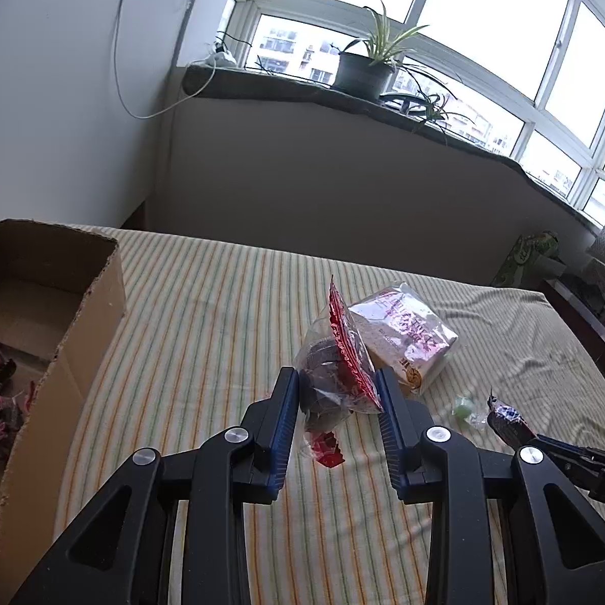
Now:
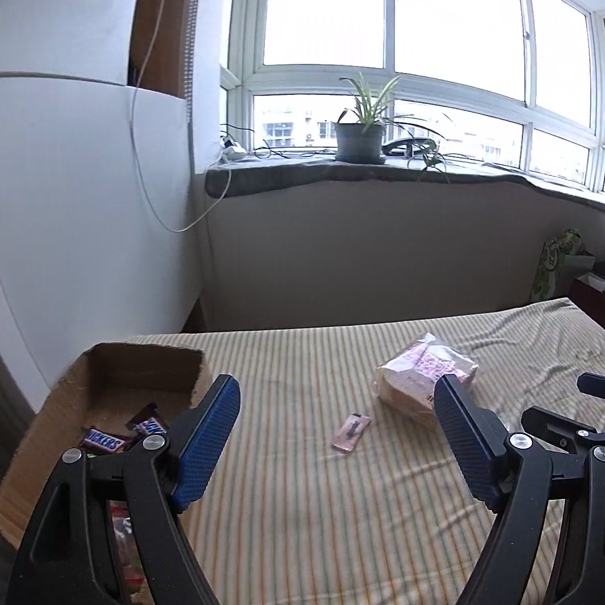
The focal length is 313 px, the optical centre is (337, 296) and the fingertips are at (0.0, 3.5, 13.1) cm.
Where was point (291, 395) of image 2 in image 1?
[220, 324]
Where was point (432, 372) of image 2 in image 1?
[408, 330]
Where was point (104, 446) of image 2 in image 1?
out of view
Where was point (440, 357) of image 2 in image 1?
[418, 314]
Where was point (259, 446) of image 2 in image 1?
[166, 388]
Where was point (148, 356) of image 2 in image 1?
[54, 241]
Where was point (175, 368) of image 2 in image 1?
[79, 261]
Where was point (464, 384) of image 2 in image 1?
[437, 355]
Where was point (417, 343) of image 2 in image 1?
[392, 291]
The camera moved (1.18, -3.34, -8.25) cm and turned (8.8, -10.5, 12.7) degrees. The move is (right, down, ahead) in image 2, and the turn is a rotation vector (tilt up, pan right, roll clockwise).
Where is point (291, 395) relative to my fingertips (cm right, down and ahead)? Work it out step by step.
Same point in image 1: (220, 324)
Lens distortion: small
Without the rotation = (220, 324) rotated by (-8.8, 10.5, -12.7) degrees = (293, 389)
Disparity in y = 389 - 395 = -6 px, too small to triangulate
Estimated depth ≈ 32.9 cm
Right of the camera ≈ -5.1 cm
Down from the camera ≈ 10.9 cm
From the fingertips = (right, down, depth) - fingertips = (-5.1, 10.9, 32.9) - (0.0, 3.5, 13.1) = (-5.1, 7.4, 19.8) cm
Would closing now pinch that exact spot? no
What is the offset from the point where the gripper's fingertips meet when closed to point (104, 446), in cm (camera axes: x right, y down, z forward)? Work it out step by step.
Same point in image 1: out of view, so can't triangulate
Estimated depth ≈ 21.0 cm
Right of the camera ≈ -22.1 cm
Down from the camera ≈ 14.3 cm
From the fingertips = (right, down, depth) - fingertips = (-22.1, 14.3, 21.0) - (0.0, 3.5, 13.1) = (-22.1, 10.8, 7.9) cm
Would closing now pinch that exact spot? no
